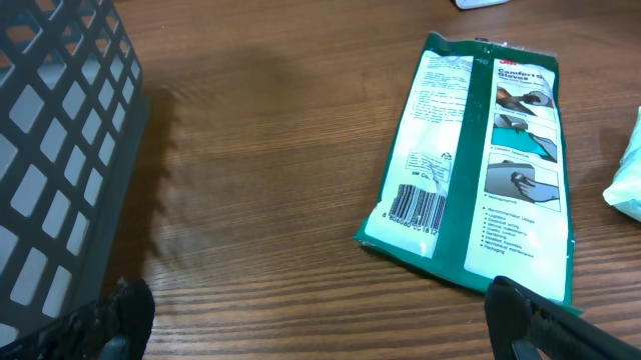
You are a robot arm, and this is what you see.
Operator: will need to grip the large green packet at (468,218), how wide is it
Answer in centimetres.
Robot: Probably around 13.2 centimetres.
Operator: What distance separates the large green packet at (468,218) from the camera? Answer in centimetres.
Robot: Depth: 22.7 centimetres.
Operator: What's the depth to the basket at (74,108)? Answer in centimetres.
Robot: Approximately 21.0 centimetres.
